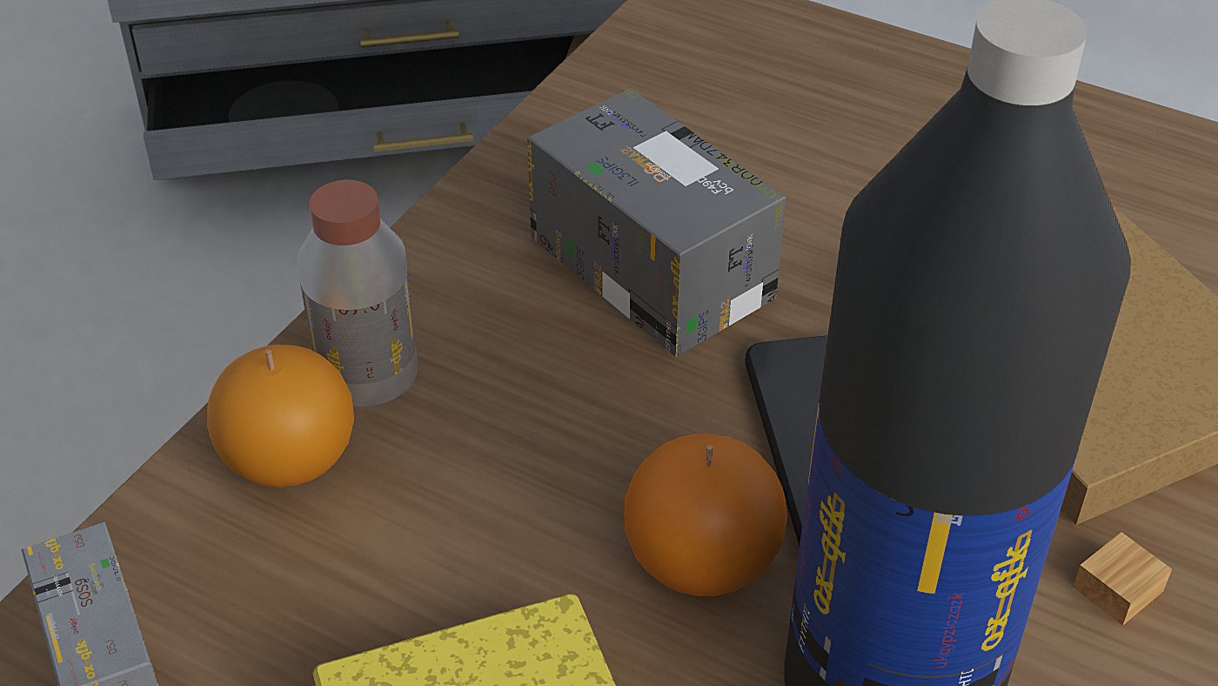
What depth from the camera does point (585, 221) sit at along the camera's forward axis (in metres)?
0.809

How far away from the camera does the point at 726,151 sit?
0.919 m

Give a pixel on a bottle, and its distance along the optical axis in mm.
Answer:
[358,293], 726 mm

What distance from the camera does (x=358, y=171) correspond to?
2.390 m

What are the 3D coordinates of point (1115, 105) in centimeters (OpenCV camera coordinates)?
(29.5, -13.8, 95.1)

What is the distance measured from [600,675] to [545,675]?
21 millimetres

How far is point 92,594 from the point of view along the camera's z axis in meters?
0.584

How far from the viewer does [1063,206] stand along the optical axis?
46.4 cm

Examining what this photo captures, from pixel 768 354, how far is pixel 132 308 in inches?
61.39

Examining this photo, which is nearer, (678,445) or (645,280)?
(678,445)

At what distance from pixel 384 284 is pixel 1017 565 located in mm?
314

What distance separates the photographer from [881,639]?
1.900ft

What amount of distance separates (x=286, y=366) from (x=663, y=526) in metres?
0.182

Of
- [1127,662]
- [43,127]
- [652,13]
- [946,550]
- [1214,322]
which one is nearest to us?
[946,550]

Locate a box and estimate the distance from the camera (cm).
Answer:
(655,219), 77.1 cm

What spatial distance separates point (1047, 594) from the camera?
0.696m

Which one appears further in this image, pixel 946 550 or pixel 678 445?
pixel 678 445

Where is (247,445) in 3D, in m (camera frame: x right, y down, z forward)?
(-0.155, 0.044, 0.701)

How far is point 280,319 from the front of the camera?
2160 mm
